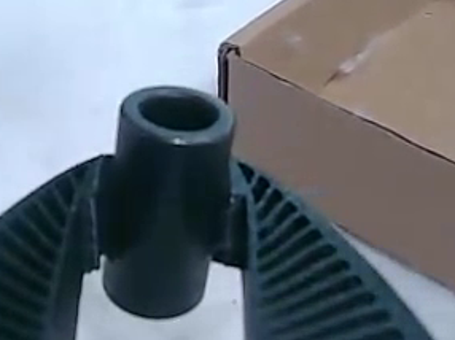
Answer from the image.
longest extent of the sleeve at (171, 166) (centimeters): 4
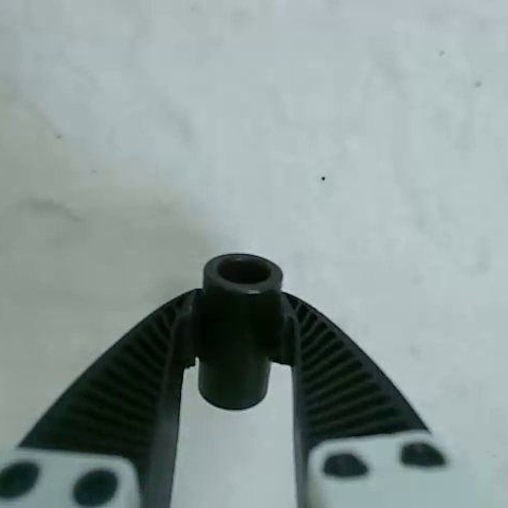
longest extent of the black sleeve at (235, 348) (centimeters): 4
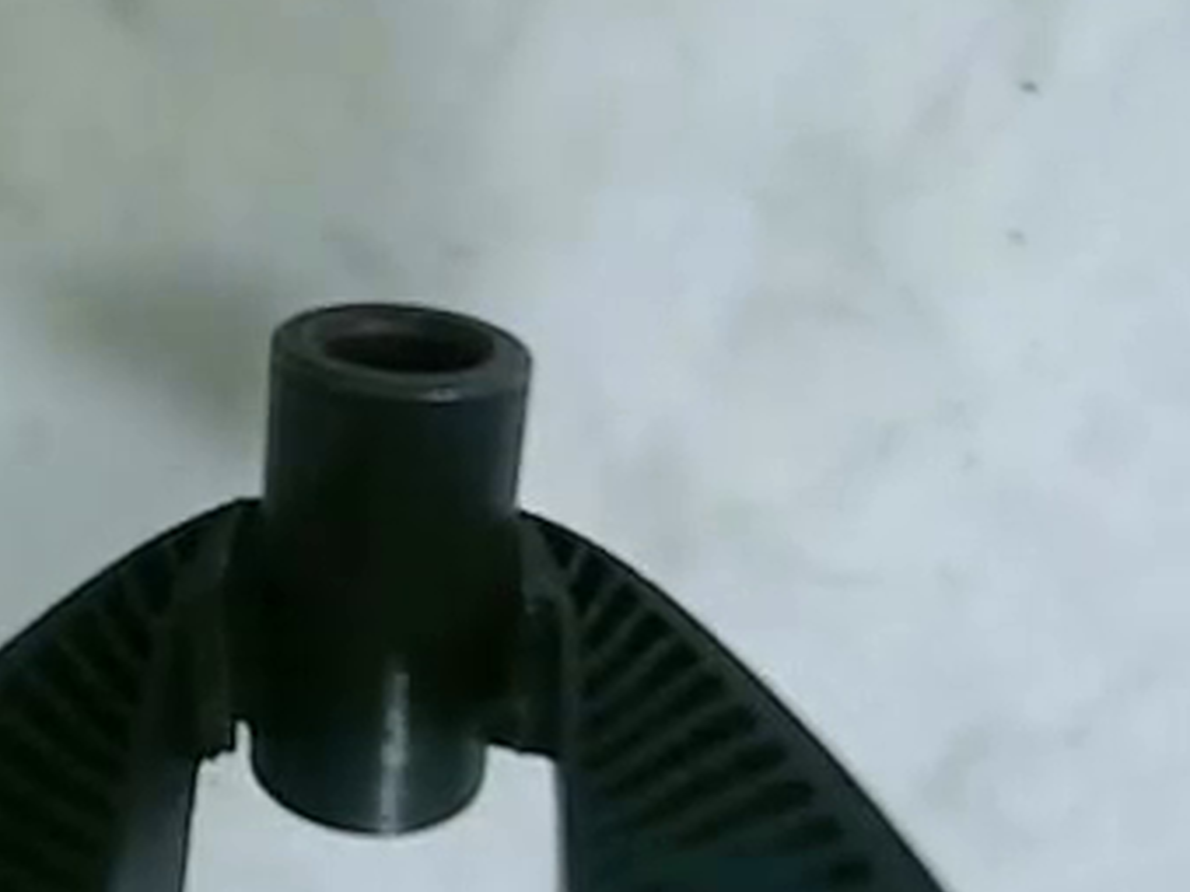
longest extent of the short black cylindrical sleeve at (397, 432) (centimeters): 4
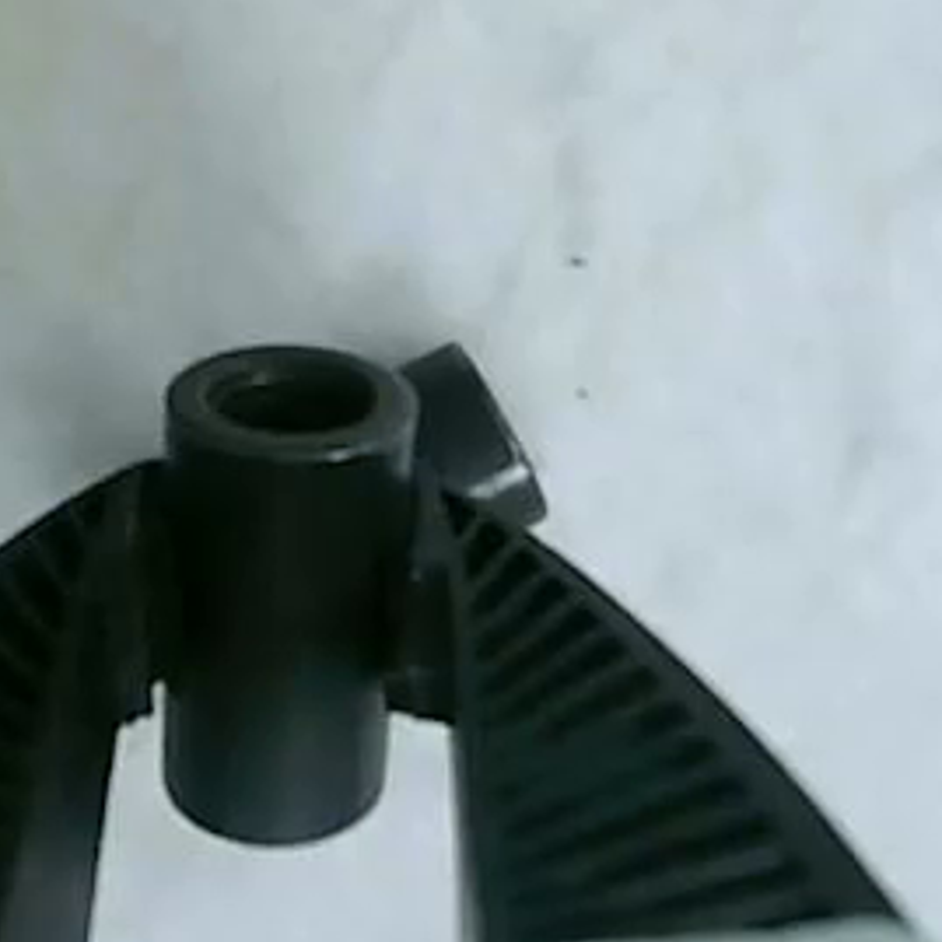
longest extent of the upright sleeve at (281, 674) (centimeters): 4
